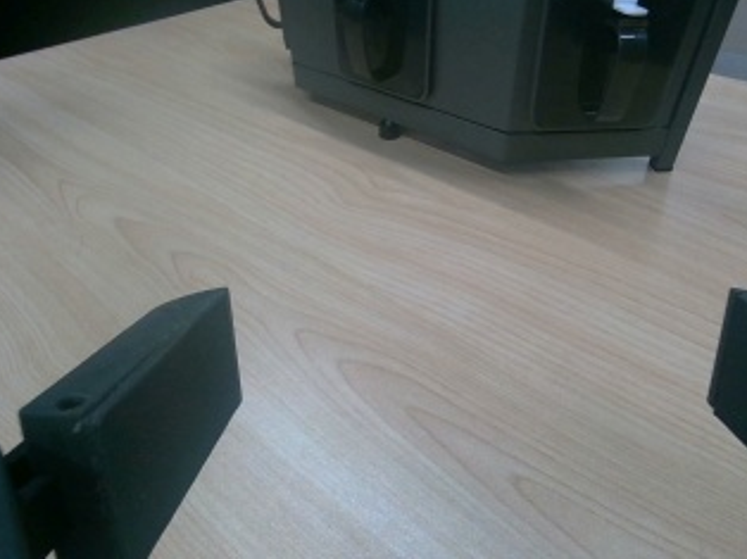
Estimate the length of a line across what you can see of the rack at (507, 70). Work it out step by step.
Real size: about 33.7 cm
Edges: (296, 79), (705, 79)
Apparent size = 705 - 296 = 409 px
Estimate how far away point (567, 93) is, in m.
0.34
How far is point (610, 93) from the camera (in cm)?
30.9
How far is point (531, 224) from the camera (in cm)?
33.7
